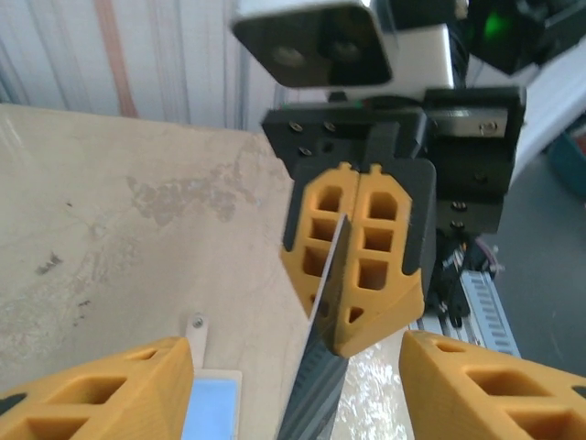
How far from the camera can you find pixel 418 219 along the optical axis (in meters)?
0.12

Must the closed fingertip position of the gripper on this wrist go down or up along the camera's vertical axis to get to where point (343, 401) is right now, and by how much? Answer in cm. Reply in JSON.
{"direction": "down", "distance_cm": 15.2}

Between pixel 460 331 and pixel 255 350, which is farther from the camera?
pixel 460 331

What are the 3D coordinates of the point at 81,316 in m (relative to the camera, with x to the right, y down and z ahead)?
(-0.226, 0.107, 0.384)

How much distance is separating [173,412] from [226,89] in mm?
656

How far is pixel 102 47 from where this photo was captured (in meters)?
0.62

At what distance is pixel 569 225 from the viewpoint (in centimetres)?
58.3

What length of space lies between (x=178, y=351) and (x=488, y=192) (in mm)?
134

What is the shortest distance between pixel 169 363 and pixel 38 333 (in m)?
0.38

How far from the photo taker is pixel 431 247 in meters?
0.13

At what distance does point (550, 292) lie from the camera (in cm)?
48.6

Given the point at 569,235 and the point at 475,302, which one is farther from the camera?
the point at 569,235

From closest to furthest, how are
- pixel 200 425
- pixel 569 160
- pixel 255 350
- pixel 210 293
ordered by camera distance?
1. pixel 200 425
2. pixel 255 350
3. pixel 210 293
4. pixel 569 160

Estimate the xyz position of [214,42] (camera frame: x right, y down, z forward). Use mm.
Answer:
(-128, -299, 606)

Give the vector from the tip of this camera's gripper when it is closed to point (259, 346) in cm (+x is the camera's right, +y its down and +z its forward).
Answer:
(-3.3, 10.6, 29.3)

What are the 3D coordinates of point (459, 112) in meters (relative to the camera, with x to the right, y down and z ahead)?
(0.064, -0.039, 0.133)

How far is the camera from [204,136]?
0.63 metres

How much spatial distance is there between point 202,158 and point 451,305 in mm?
427

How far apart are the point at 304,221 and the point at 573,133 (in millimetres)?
739

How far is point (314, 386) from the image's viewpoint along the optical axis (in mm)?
120

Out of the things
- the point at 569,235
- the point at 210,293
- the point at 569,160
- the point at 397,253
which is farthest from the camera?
the point at 569,160

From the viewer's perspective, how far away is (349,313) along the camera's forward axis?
0.398 ft

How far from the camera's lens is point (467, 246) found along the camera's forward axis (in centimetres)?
47.5

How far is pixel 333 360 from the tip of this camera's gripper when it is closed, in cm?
3.8

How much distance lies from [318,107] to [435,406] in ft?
0.39

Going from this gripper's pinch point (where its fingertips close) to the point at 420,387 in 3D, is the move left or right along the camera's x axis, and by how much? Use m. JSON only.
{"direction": "right", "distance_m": 0.029}
